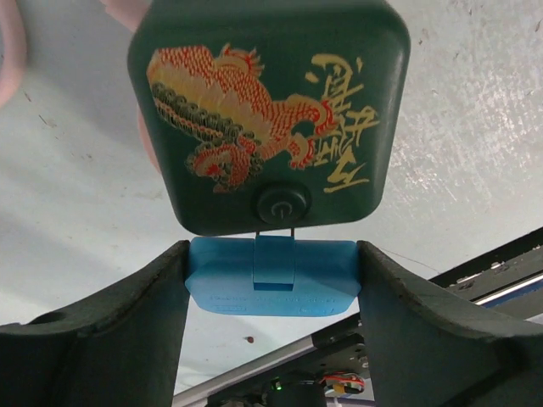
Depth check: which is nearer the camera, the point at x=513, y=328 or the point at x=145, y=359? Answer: The point at x=513, y=328.
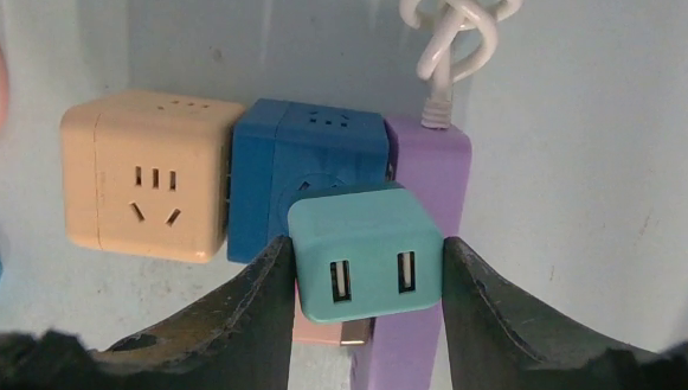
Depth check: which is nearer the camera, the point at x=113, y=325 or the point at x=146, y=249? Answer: The point at x=146, y=249.
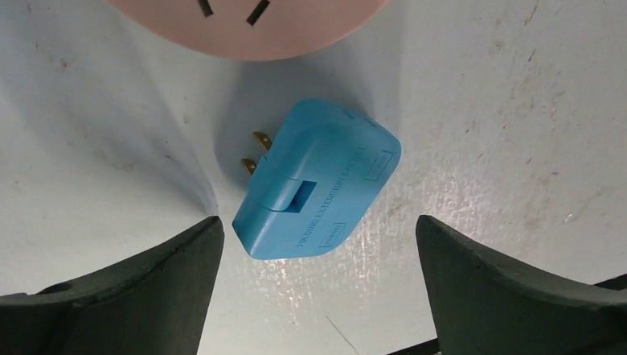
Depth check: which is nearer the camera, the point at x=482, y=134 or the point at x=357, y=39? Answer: The point at x=357, y=39.
